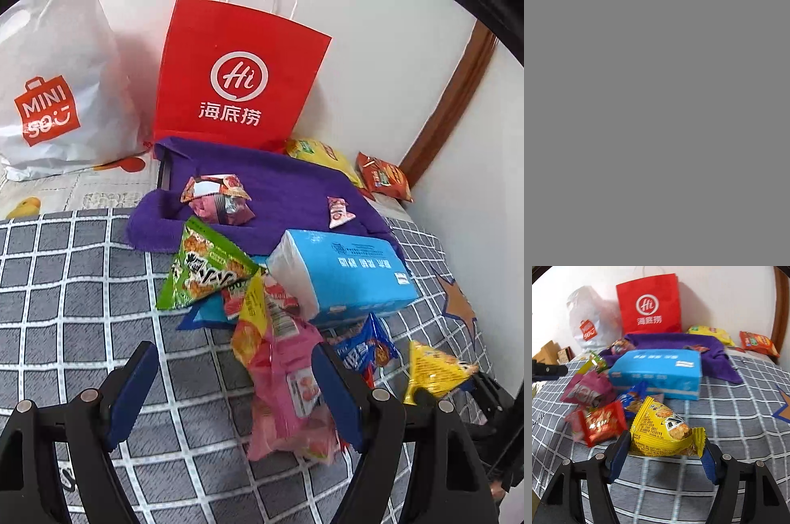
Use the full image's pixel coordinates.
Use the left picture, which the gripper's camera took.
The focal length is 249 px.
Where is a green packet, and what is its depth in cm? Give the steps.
Location: (203, 270)
Endpoints: (180, 308), (228, 239)
Size in the image = √((228 - 180)² + (308 - 239)²) = 84 px
Physical size ≈ 6.7 cm
Depth = focal length · physical size / size in the image = 249 · 6.7 / 84 = 19.9 cm
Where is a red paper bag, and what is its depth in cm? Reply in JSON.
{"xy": [235, 77], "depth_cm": 26.7}
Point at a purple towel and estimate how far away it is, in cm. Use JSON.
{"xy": [280, 190], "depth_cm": 36.5}
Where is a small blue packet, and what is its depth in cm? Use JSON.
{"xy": [365, 351], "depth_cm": 19.0}
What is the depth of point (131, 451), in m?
0.13
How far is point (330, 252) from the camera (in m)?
0.21
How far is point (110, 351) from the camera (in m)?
0.17
